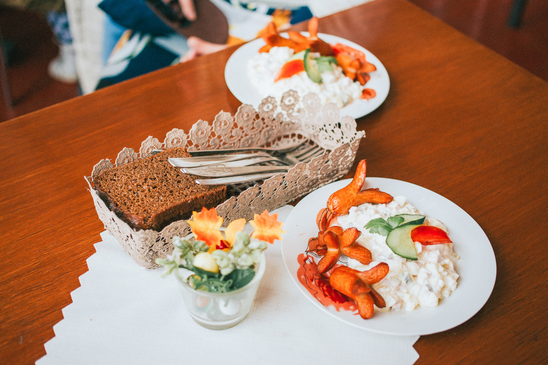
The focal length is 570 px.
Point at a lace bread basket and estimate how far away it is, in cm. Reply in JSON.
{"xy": [244, 135], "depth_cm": 74.8}
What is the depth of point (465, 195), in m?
0.714
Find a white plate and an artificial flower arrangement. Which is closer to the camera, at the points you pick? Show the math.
White plate: at (462, 243), depth ≈ 62.1 cm
Artificial flower arrangement: at (221, 251), depth ≈ 50.6 cm
Depths: 50.6 < 62.1
Answer: artificial flower arrangement
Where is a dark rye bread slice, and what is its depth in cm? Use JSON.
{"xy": [155, 192], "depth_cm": 62.3}
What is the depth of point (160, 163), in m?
0.660
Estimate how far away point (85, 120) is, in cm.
78.9
